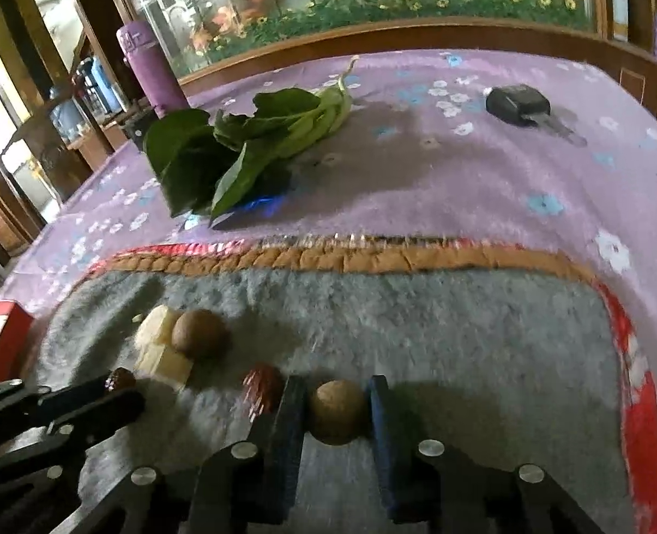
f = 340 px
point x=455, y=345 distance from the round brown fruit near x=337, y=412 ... 6 cm
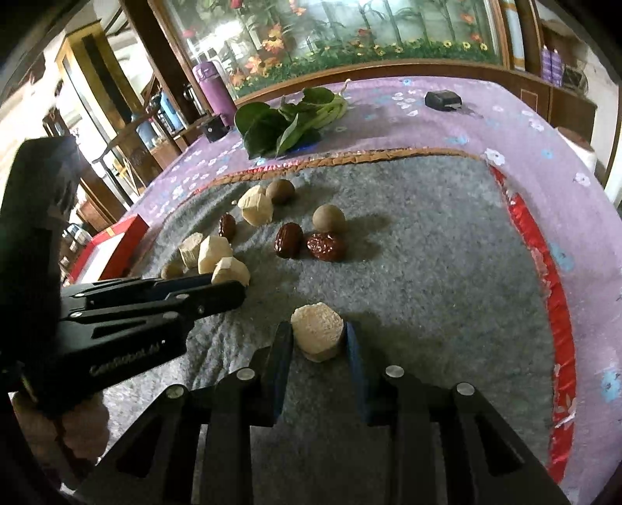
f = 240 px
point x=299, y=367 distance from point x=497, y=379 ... 10 cm
